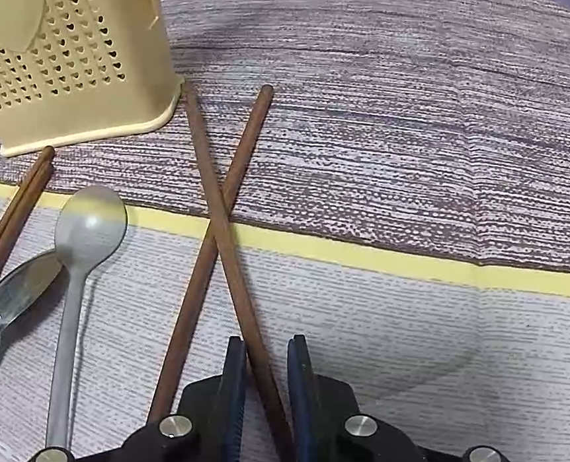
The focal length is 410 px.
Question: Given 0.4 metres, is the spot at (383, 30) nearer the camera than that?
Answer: yep

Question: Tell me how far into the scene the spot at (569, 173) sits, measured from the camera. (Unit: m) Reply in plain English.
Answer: The spot at (569, 173) is at a depth of 0.168 metres.

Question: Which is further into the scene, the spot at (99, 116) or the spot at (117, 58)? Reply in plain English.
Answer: When the spot at (99, 116) and the spot at (117, 58) are compared by camera distance, the farther is the spot at (99, 116).

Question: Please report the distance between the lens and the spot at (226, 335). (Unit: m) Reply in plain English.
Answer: The image puts the spot at (226, 335) at a depth of 0.136 metres.

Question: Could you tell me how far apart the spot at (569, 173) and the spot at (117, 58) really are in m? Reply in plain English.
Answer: The segment joining the spot at (569, 173) and the spot at (117, 58) has a length of 0.237 metres.

